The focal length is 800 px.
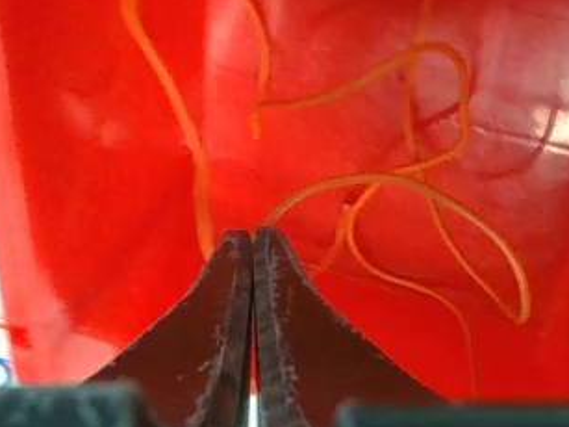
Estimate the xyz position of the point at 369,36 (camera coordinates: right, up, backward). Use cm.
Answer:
(2.0, 4.1, -18.3)

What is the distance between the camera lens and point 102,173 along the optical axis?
16.9 centimetres

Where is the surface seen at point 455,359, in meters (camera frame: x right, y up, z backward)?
(0.045, -0.038, -0.216)

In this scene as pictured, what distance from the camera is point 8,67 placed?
129 millimetres

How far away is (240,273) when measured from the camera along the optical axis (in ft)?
0.38

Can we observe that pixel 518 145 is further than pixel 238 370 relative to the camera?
Yes

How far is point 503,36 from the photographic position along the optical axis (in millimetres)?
173

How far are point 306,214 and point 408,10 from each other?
66 mm

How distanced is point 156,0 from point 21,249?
5.9 cm

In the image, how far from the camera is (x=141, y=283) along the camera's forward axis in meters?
0.20

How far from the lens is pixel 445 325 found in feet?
0.72

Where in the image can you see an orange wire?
(373, 181)

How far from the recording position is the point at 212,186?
223 mm

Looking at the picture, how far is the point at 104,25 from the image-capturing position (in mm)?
153

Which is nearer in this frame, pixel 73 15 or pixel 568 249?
pixel 73 15

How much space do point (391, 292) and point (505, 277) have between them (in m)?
0.03

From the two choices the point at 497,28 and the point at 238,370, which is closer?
the point at 238,370

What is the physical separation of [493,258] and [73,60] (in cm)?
11.8
